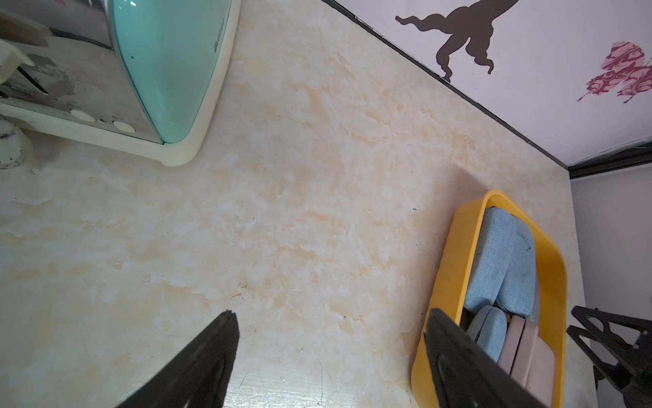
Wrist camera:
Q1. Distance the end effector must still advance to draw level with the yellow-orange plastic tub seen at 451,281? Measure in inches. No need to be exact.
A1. Close to 7in.

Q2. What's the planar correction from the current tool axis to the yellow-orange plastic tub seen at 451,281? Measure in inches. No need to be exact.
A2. Move the gripper 7in to the right and 6in down.

